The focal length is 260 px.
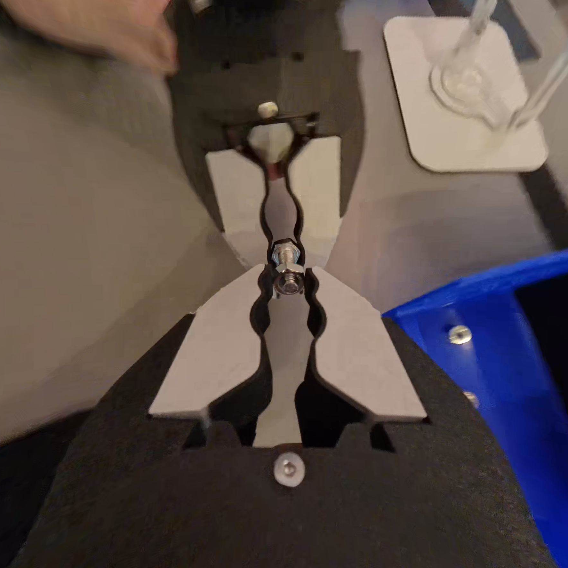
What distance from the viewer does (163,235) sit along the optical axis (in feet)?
0.806

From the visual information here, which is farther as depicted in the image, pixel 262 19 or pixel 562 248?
pixel 562 248

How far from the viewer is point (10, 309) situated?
217mm

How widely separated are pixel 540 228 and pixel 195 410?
384 mm

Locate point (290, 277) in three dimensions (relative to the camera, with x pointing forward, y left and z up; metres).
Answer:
(0.132, -0.004, 0.003)

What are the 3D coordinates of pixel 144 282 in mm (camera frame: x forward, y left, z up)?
(233, 124, 0)

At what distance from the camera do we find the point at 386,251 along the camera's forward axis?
10.22 inches

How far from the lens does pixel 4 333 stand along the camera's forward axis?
212 millimetres

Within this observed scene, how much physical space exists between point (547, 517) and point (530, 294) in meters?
0.187

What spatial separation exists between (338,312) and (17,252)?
290 millimetres

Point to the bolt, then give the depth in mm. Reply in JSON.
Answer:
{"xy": [285, 254], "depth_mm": 148}

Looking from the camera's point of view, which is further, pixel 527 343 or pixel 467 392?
pixel 527 343

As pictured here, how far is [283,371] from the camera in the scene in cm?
22.2

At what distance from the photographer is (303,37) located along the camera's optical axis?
110mm

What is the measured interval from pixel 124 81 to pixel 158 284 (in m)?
0.233

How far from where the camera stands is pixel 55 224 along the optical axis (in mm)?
240

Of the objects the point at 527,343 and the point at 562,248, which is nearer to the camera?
the point at 527,343

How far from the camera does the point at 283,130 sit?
0.140 m
